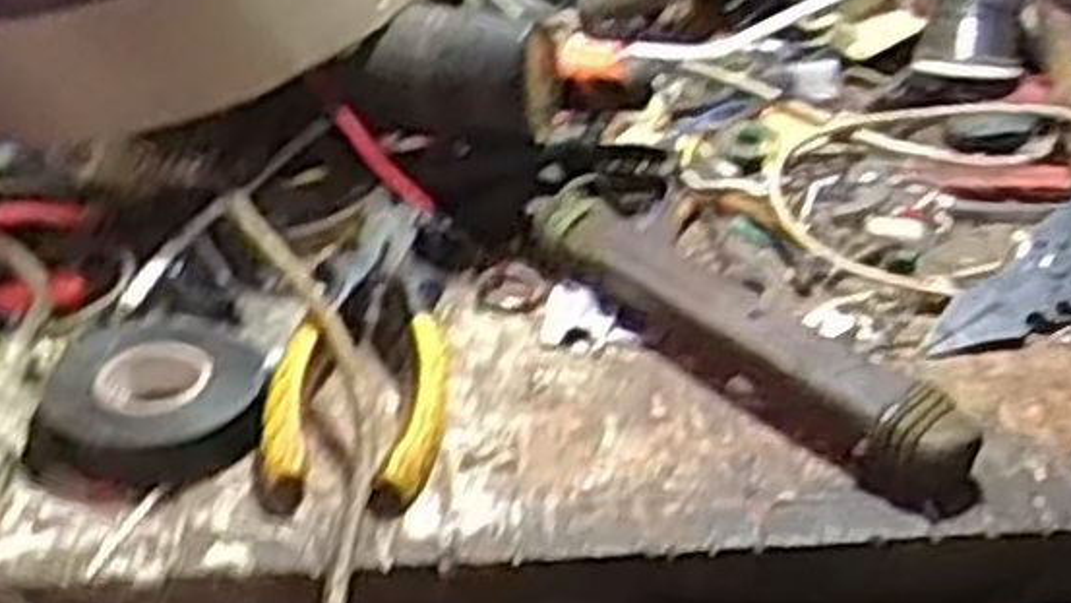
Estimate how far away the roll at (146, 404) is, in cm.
52.2
